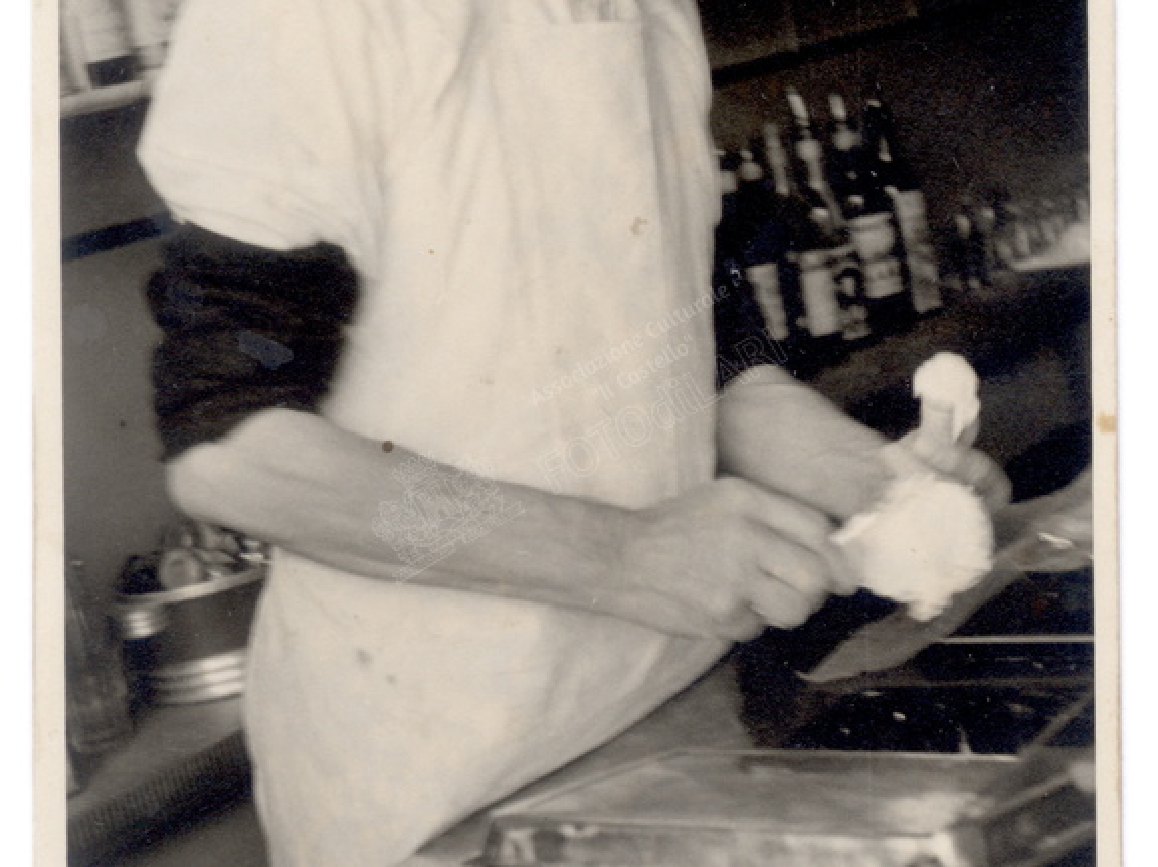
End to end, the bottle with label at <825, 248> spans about 0.29 m.
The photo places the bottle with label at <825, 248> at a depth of 2.24 m.
